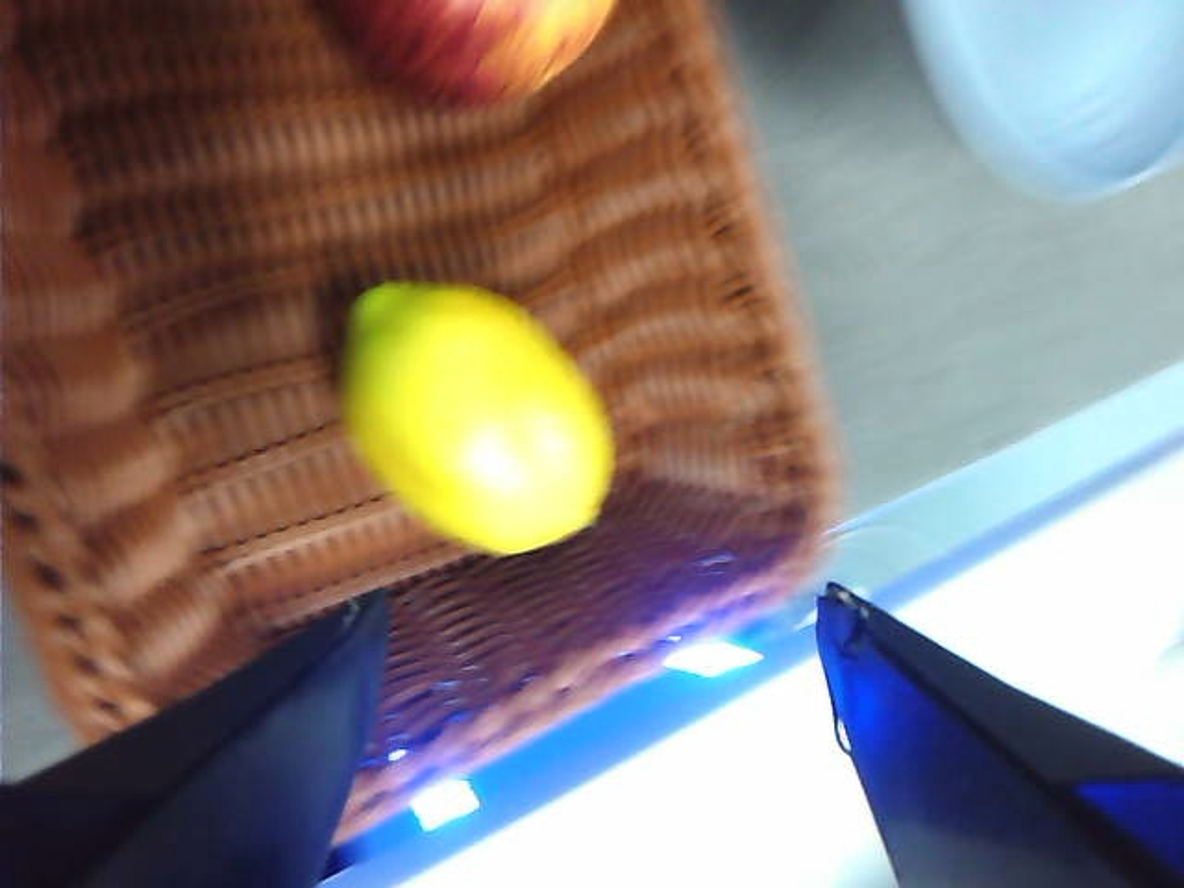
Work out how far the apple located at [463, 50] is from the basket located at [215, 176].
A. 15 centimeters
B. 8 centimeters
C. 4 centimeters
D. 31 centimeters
B.
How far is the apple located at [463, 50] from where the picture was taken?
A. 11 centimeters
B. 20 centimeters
B.
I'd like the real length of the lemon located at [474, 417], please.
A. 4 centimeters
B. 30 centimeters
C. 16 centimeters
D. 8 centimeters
D.
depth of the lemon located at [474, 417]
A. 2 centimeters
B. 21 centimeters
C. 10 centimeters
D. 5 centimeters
B.
